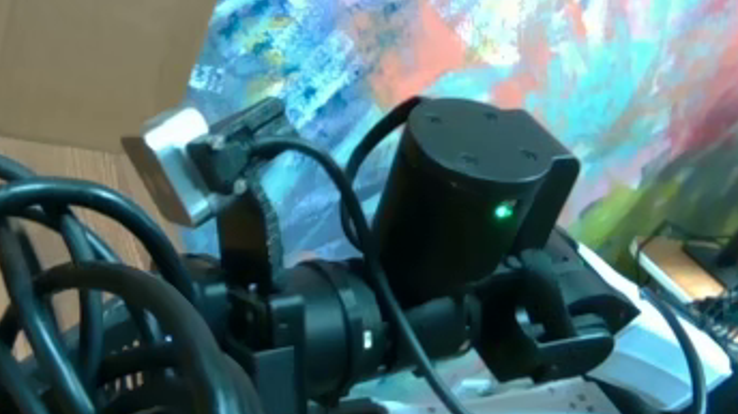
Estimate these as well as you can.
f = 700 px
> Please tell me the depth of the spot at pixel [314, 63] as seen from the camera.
92.2 cm.
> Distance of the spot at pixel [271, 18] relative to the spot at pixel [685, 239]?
About 104.8 cm.
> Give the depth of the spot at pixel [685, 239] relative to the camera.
Around 152.3 cm.
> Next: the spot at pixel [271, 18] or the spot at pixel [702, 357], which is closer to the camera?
The nearer one is the spot at pixel [702, 357].
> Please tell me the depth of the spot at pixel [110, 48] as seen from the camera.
76.7 cm.
